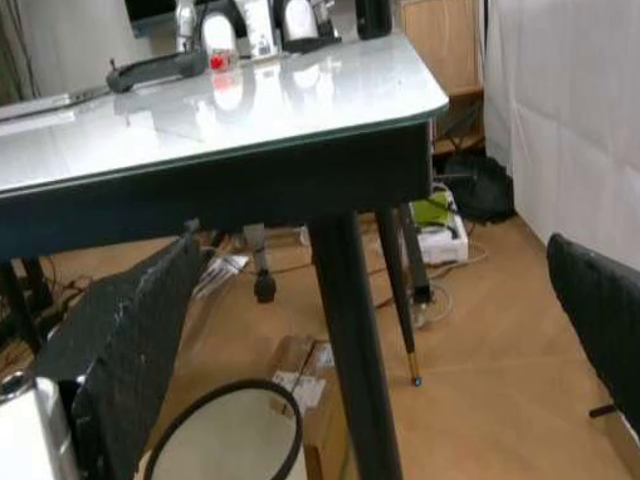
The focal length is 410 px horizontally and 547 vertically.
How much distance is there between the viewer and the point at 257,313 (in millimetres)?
1701

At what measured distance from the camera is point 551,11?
1.328 m

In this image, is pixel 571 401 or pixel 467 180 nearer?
pixel 571 401

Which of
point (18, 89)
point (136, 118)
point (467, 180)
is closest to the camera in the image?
point (136, 118)

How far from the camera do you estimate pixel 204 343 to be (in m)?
1.610

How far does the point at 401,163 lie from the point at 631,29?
105.1 cm

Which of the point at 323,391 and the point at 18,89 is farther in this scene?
the point at 18,89

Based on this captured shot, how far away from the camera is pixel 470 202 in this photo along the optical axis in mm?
1948

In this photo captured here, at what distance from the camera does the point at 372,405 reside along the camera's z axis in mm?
392

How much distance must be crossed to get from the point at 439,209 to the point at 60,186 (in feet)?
5.931

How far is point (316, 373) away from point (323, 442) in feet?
0.530

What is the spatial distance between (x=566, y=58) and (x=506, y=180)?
791mm

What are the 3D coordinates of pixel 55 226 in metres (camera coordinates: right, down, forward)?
(-0.200, -0.007, 0.311)

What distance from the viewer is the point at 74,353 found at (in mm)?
76

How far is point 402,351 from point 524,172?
2.667ft

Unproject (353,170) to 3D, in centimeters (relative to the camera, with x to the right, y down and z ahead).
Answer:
(2.2, -3.4, 26.2)

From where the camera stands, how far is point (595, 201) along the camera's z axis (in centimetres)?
115.7

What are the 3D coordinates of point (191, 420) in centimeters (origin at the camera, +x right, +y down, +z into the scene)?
(-20.7, 22.0, 66.2)

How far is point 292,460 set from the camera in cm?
53.5

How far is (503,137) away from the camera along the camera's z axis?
197.8 cm

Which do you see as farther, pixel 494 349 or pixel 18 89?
pixel 18 89

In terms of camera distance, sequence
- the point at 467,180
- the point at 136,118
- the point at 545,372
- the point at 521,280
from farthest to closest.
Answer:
the point at 467,180
the point at 521,280
the point at 545,372
the point at 136,118

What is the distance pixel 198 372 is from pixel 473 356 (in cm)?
95.5
